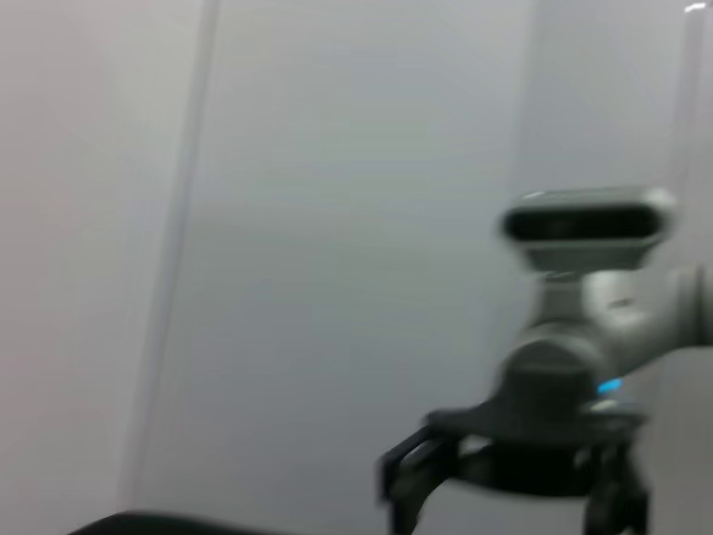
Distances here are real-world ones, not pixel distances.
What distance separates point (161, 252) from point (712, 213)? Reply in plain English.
Point (161, 252) and point (712, 213) are 60.9 cm apart.
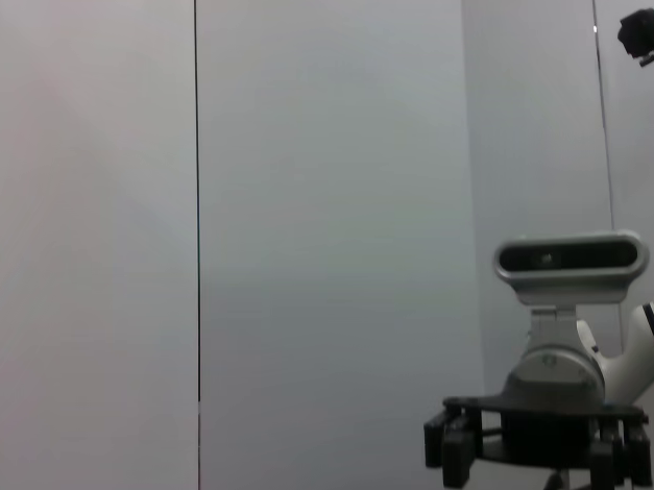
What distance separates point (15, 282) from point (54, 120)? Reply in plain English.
Point (15, 282) and point (54, 120) are 16.2 cm apart.
